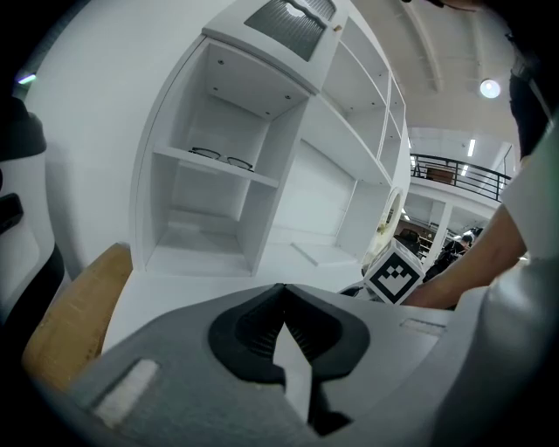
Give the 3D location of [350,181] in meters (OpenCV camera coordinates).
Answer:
(0.466, -0.260, 0.806)

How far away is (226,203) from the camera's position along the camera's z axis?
48.6 centimetres

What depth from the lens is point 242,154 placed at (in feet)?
1.483

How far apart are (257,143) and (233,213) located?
290 mm

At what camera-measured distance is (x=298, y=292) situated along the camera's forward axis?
0.089m

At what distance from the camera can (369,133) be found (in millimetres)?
496

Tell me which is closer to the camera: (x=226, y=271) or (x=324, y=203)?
(x=226, y=271)

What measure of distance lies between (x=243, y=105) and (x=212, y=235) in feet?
1.553

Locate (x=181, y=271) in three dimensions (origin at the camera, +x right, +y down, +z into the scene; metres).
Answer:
(-0.227, 0.117, 0.247)

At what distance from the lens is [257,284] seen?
1.052 ft

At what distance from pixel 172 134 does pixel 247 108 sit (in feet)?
0.939

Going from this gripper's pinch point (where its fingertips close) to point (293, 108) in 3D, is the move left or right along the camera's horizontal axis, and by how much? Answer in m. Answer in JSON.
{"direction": "right", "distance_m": 0.028}

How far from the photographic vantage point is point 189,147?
357 millimetres

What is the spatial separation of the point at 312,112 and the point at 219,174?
1.219 ft

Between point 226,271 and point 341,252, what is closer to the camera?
point 226,271

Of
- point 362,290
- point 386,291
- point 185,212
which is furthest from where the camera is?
point 185,212

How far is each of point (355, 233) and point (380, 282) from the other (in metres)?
0.745

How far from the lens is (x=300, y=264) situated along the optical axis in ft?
1.678

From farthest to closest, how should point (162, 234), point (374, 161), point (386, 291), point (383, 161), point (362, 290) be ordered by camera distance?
point (383, 161), point (374, 161), point (162, 234), point (362, 290), point (386, 291)

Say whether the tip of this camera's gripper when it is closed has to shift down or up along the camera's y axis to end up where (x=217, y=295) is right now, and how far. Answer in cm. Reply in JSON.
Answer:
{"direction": "down", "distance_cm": 10.5}

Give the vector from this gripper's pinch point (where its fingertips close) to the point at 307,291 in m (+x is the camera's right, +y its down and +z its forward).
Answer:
(0.012, 0.000, -0.019)

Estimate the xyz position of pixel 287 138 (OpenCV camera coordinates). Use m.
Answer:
(0.017, -0.205, 0.300)

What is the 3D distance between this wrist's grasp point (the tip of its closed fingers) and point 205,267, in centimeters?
27.6

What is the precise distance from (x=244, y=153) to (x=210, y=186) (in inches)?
6.93

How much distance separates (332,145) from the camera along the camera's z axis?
495 mm

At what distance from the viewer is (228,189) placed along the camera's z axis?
18.59 inches

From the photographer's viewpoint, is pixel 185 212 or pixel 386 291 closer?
pixel 386 291
